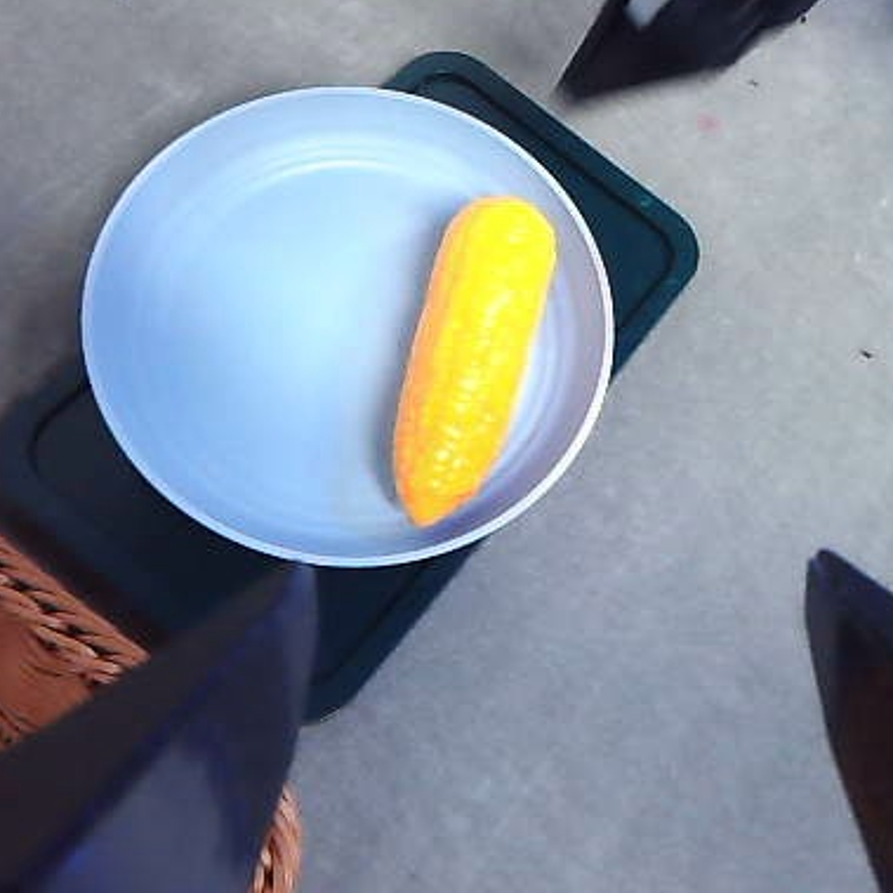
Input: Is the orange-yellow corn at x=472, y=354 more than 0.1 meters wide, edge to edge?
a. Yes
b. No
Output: b
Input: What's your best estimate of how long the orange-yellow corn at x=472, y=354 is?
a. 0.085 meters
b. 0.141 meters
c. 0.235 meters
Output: b
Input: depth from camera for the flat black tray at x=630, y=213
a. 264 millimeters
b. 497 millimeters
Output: b
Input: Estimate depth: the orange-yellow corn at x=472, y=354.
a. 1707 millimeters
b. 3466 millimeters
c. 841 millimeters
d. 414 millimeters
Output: d
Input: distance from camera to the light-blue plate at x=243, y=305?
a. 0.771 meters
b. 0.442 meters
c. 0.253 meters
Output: b
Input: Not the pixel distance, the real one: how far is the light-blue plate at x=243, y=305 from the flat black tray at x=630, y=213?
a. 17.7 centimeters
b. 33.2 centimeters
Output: a
